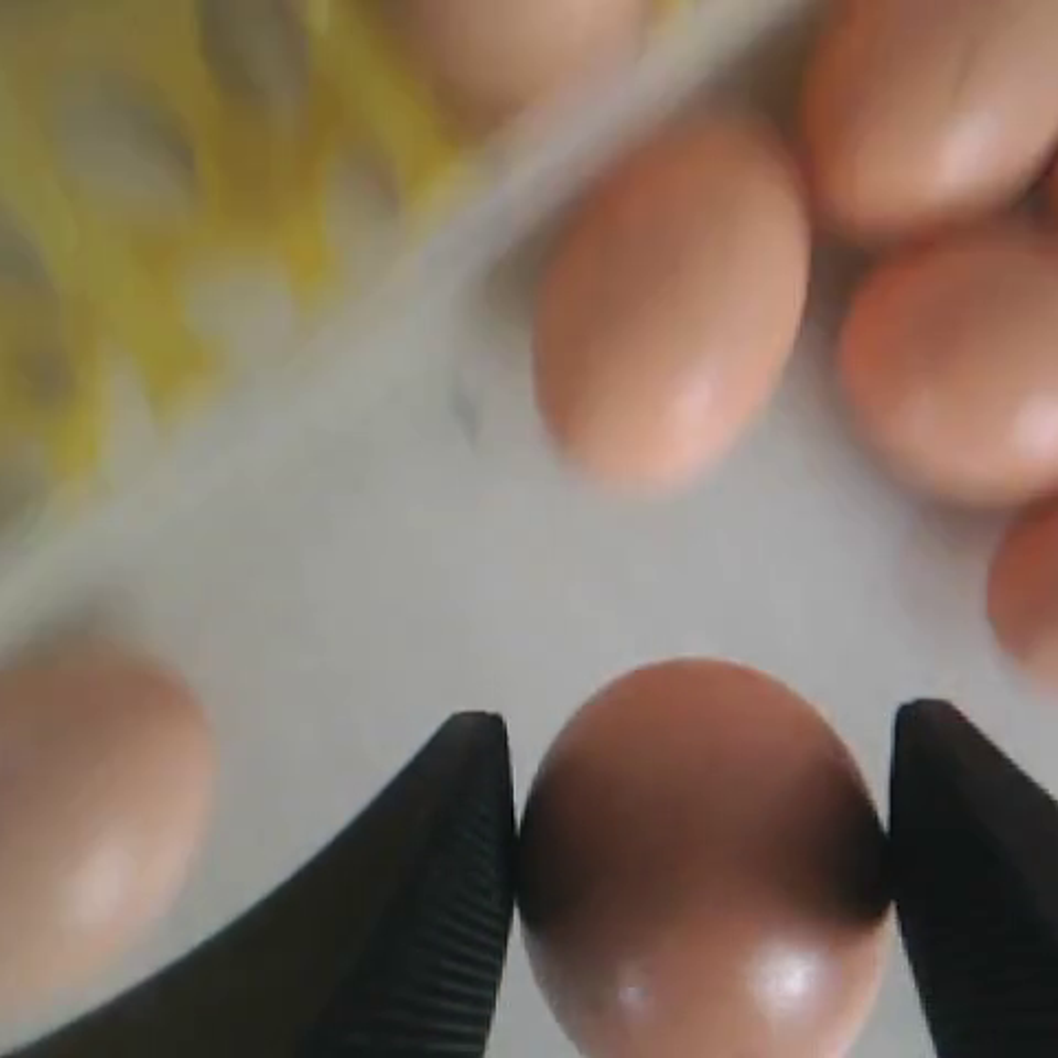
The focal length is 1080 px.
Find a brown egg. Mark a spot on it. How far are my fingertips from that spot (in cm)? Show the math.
Where the fingertips would meet: at (698, 791), depth ≈ 12.0 cm
Brown egg: at (704, 898), depth ≈ 10.8 cm
Forward = object depth − fingertip depth = 10.8 − 12.0 = -1.2 cm
Right of the fingertips ≈ 0.0 cm
Down from the fingertips ≈ 0.7 cm
Distance = √(forward² + right² + down²) = √((-1.2)² + 0.0² + 0.7²) = 1.4 cm
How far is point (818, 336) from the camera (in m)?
0.22
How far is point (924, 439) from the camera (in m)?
0.19
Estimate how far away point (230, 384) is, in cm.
18.9
